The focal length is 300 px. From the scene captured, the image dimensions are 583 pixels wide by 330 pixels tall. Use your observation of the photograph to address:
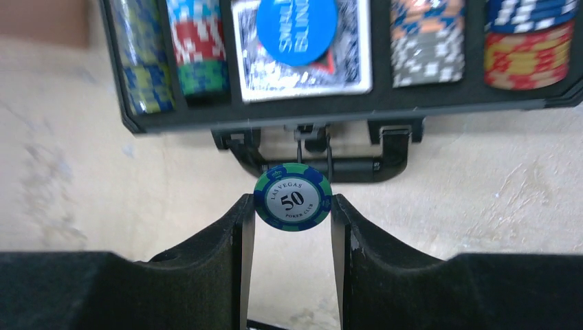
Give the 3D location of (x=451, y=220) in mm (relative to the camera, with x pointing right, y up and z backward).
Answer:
(129, -42, -248)

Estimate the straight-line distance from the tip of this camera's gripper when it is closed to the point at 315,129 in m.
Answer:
0.076

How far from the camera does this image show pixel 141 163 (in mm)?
329

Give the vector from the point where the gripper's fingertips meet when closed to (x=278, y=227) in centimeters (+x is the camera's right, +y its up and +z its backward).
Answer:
(-0.7, -1.3, 0.5)

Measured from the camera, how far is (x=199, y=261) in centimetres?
6.8

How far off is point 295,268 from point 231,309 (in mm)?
229

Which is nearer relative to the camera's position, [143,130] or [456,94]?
[456,94]

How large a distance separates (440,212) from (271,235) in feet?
0.519

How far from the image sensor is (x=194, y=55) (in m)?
0.208

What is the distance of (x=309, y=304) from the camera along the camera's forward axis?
307 millimetres

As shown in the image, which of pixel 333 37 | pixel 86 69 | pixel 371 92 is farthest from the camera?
pixel 86 69

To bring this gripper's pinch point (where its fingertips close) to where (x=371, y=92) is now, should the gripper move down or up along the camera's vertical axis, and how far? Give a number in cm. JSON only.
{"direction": "up", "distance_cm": 6.5}

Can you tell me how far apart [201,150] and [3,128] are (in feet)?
0.964

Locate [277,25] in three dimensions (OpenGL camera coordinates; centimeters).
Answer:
(-1.2, 8.6, -17.8)

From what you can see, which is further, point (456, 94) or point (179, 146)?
point (179, 146)

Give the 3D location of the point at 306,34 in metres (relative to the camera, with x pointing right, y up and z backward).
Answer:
(0.006, 0.080, -0.175)

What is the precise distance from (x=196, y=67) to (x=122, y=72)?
8.2cm

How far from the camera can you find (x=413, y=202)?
253mm

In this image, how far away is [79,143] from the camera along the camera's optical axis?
13.72 inches

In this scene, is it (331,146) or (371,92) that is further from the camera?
(331,146)

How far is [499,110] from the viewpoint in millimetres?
176

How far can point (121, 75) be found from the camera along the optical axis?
0.807 feet

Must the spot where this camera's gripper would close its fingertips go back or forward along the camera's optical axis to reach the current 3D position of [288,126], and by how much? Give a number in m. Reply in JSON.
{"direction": "forward", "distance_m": 0.067}

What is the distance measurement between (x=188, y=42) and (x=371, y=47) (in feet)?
0.408

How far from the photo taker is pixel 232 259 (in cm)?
8.3

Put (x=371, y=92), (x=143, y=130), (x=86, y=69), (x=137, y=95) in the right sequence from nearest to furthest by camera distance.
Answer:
(x=371, y=92)
(x=137, y=95)
(x=143, y=130)
(x=86, y=69)

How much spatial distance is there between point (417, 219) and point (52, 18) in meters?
0.380
